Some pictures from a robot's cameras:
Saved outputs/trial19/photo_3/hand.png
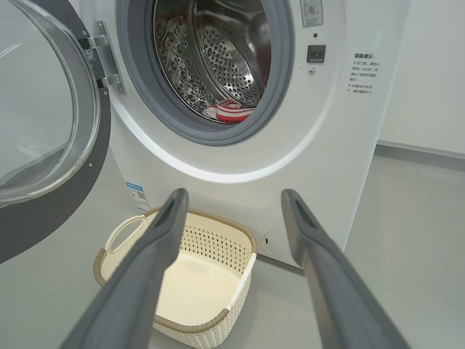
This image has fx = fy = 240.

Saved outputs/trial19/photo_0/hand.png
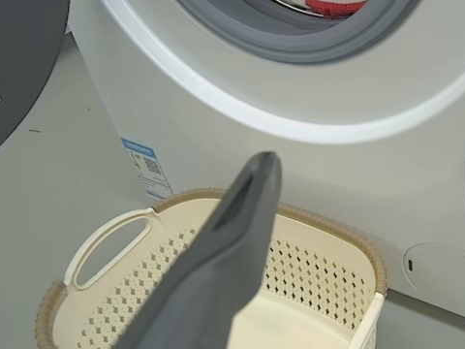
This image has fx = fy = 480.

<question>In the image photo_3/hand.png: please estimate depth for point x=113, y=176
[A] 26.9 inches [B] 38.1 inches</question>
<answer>[B]</answer>
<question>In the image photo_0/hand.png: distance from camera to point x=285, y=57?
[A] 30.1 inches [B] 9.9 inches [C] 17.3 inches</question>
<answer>[C]</answer>
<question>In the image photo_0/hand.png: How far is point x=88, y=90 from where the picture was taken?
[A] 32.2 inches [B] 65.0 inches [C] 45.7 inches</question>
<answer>[C]</answer>
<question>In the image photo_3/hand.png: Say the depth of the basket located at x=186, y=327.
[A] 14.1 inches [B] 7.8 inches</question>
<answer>[A]</answer>
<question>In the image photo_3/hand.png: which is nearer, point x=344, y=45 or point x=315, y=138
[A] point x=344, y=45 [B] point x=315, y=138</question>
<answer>[A]</answer>
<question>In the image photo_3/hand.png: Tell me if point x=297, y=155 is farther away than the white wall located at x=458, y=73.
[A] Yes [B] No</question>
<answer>[B]</answer>
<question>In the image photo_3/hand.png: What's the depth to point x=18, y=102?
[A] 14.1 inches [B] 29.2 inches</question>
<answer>[A]</answer>
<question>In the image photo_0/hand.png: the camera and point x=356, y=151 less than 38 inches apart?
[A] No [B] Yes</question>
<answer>[B]</answer>
